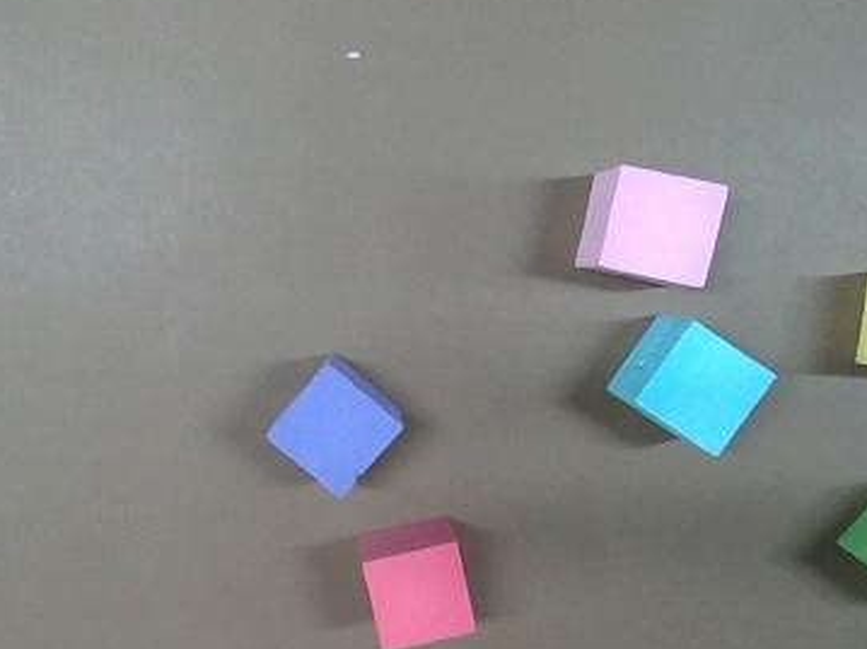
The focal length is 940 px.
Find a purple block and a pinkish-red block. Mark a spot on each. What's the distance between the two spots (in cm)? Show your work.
Purple block: pixel (650, 220), depth ≈ 53.8 cm
Pinkish-red block: pixel (416, 570), depth ≈ 57.0 cm
Difference in the image plane ≈ 24.5 cm
Depth difference = 57.0 − 53.8 = 3.2 cm
Distance = √(difference in the image plane² + depth difference²) = √(24.5² + 3.2²) = 24.7 cm
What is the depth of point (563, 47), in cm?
58.3
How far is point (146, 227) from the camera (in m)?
0.607
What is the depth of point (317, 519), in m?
0.629
